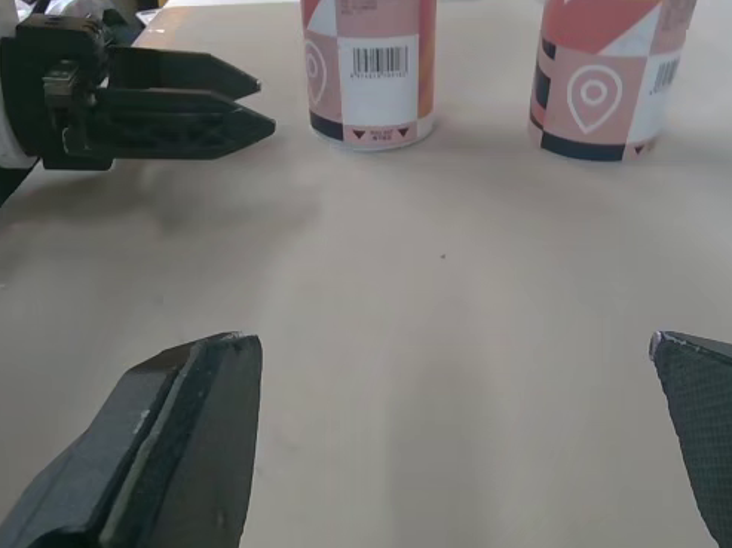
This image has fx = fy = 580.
The camera is separated from the spot at x=64, y=63 by 24 cm.
In camera coordinates, the spot at x=420, y=54 has a depth of 29 cm.
The spot at x=668, y=42 and the spot at x=115, y=437 are 27 cm apart.
The depth at the spot at x=115, y=437 is 6 cm.
Measured from the camera, the farther of the spot at x=156, y=187 and the spot at x=533, y=224 is the spot at x=156, y=187.
Measured from the camera, the spot at x=697, y=184 is 26 cm away.
